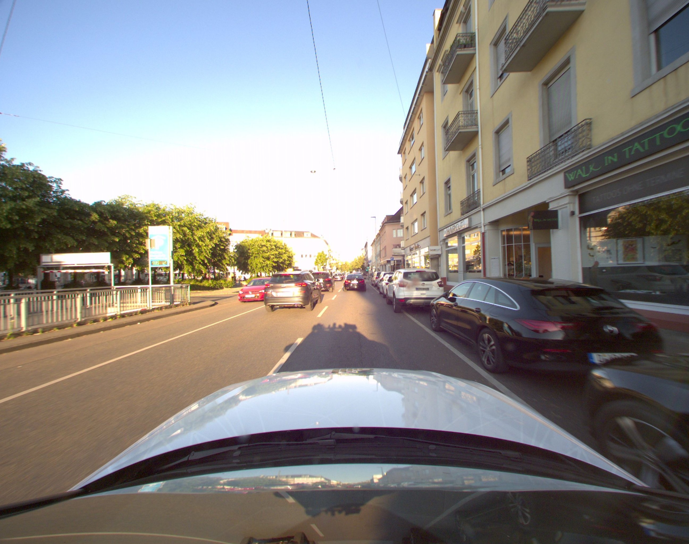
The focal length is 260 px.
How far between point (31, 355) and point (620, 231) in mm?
17057

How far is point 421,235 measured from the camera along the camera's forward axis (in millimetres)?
24670

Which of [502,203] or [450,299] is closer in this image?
[450,299]

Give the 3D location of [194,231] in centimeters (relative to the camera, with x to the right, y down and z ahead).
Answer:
(-1445, -361, 2406)

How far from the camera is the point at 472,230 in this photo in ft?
47.6

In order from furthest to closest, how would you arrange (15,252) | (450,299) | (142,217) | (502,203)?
1. (142,217)
2. (15,252)
3. (502,203)
4. (450,299)

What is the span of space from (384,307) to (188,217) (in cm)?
2180

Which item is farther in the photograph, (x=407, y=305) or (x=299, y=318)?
(x=407, y=305)

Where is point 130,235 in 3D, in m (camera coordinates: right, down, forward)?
(-16.06, -2.53, 18.91)

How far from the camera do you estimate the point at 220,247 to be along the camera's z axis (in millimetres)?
26337

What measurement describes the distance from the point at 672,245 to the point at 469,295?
22.6ft

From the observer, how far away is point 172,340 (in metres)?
6.25

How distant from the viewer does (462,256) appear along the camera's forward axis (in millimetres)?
16062

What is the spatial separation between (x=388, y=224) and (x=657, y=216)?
43.0m

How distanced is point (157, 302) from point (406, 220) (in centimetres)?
2665

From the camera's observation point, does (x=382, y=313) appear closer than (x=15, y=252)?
Yes

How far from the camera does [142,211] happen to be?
19.8m

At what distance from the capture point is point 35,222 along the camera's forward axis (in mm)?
13493

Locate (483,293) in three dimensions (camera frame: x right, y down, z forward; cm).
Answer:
(229, 39, 439)

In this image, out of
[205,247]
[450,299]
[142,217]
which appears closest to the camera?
[450,299]

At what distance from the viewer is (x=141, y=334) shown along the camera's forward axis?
7288 mm

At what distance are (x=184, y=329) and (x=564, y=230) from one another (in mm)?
11809

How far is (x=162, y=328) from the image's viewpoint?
793 centimetres
